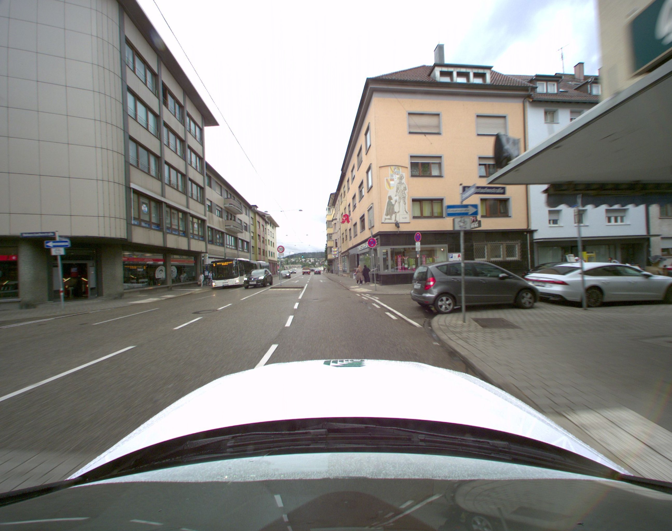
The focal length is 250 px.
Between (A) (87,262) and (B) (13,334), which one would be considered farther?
(A) (87,262)

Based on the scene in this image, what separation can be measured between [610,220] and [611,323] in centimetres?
2326

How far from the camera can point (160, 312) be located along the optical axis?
9231mm

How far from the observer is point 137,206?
1624cm

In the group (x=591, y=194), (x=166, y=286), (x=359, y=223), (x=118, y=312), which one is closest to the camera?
(x=591, y=194)

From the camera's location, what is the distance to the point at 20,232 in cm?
1263

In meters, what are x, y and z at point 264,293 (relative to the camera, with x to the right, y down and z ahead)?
(-4.53, 1.75, 14.91)

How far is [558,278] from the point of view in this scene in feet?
27.3

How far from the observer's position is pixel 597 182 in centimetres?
497

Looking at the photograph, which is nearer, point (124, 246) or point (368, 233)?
point (124, 246)

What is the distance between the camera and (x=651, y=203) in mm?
5135

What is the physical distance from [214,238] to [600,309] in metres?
33.5

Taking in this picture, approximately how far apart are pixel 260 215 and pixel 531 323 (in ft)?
190

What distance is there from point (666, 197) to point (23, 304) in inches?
945

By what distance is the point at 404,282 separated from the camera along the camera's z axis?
59.9ft

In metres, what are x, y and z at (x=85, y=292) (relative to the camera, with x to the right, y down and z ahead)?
(-17.58, 1.94, 17.35)

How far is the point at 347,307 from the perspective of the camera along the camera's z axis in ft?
29.9

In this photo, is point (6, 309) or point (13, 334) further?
point (6, 309)

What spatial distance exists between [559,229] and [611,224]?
4.73 m

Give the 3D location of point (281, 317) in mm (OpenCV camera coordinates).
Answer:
(-1835, 1627, 7803)

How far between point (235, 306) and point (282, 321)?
4055 mm

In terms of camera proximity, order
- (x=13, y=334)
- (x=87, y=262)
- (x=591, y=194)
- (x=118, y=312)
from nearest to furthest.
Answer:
(x=591, y=194) → (x=13, y=334) → (x=118, y=312) → (x=87, y=262)

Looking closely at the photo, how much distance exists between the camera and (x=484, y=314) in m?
6.98
